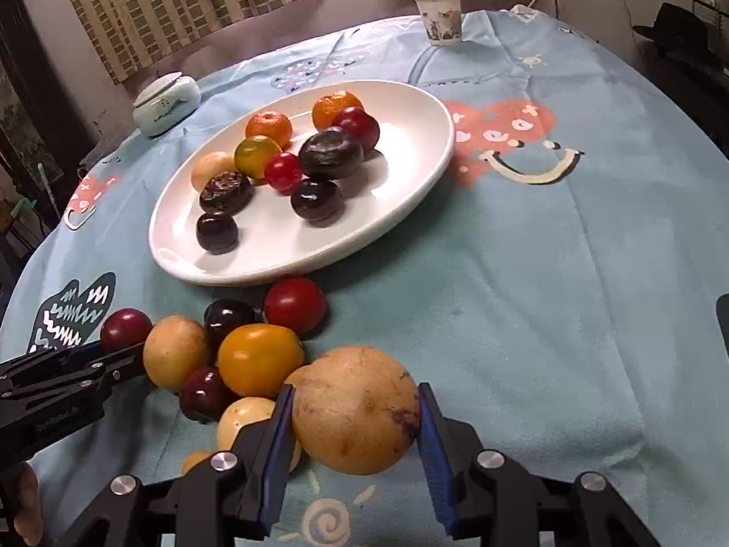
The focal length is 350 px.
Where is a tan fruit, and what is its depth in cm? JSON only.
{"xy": [354, 405], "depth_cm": 9.5}
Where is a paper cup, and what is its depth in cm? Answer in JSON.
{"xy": [440, 10], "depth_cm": 36.8}
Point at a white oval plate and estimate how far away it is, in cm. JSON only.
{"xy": [277, 244], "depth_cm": 23.2}
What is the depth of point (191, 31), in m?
0.83
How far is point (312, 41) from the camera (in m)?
0.57
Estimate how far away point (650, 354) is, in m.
0.12
